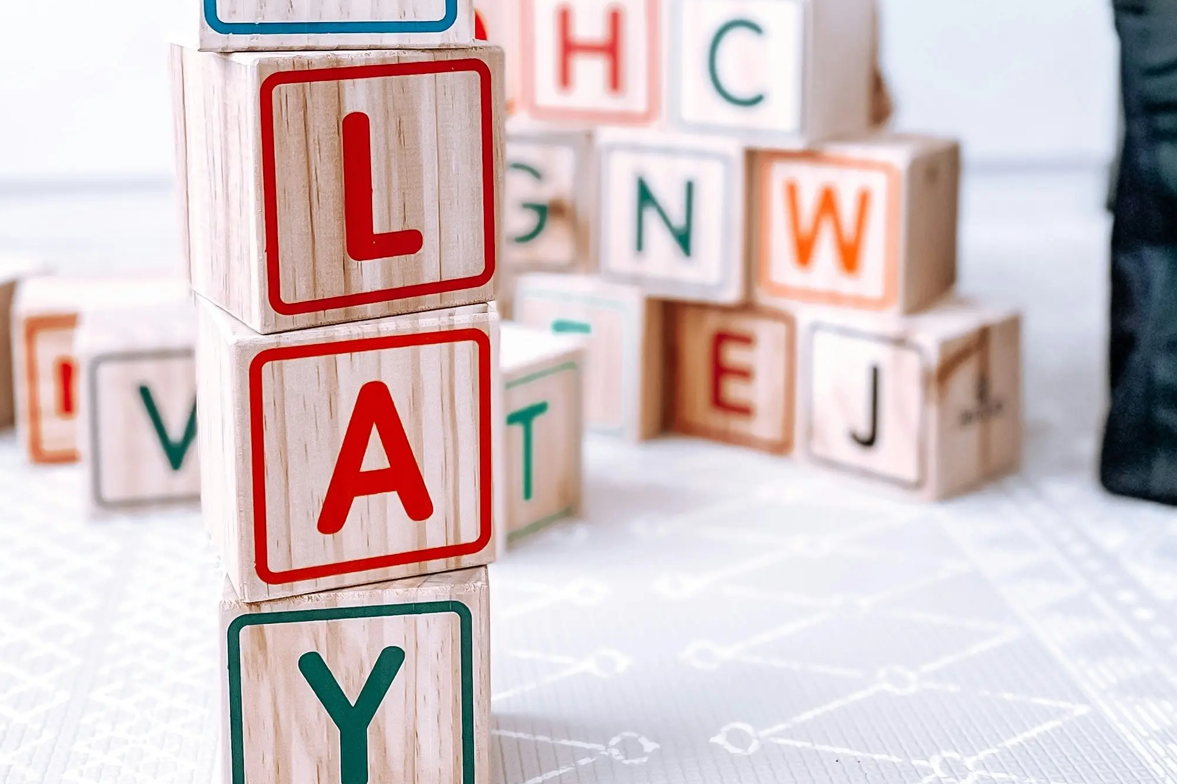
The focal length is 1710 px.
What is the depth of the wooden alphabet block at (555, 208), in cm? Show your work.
Edges: (550, 127), (550, 271)
True size ≈ 11.2 cm
Size in the image = 271 − 127 = 144 px
Distance from the camera = focal length × true size ÷ size in the image = 1710 × 11.2 ÷ 144 = 133.0 cm
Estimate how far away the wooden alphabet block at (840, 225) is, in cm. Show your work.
Edges: (750, 224), (957, 224)
True size ≈ 14.9 cm
Size in the image = 957 − 750 = 207 px
Distance from the camera = focal length × true size ÷ size in the image = 1710 × 14.9 ÷ 207 = 123.1 cm
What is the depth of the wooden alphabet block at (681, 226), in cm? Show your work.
Edges: (676, 134), (677, 296)
True size ≈ 12.1 cm
Size in the image = √((677 − 676)² + (296 − 134)²) = 162 px
Distance from the camera = focal length × true size ÷ size in the image = 1710 × 12.1 ÷ 162 = 127.7 cm
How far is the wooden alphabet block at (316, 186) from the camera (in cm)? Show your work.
Edges: (180, 174), (502, 174)
True size ≈ 13.9 cm
Size in the image = 502 − 180 = 322 px
Distance from the camera = focal length × true size ÷ size in the image = 1710 × 13.9 ÷ 322 = 73.8 cm
